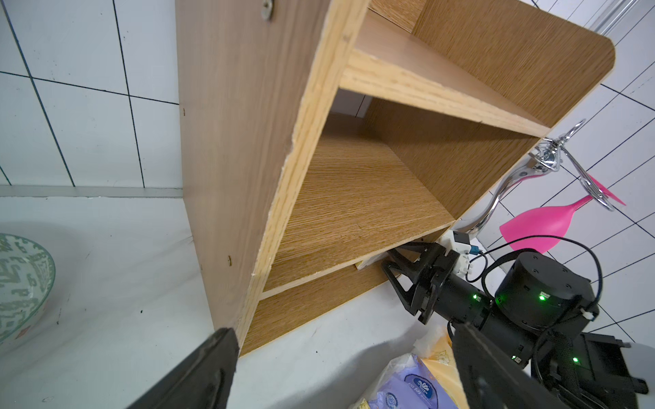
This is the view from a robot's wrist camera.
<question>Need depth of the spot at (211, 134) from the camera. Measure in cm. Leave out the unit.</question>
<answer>17.6</answer>
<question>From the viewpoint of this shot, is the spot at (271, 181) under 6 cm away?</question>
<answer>no</answer>
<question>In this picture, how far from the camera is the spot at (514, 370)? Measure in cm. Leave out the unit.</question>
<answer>6.7</answer>
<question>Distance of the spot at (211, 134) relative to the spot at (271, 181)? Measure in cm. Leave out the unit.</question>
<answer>11.0</answer>
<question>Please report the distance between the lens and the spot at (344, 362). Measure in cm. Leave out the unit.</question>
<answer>31.5</answer>
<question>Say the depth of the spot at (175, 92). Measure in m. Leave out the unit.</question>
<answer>0.306</answer>
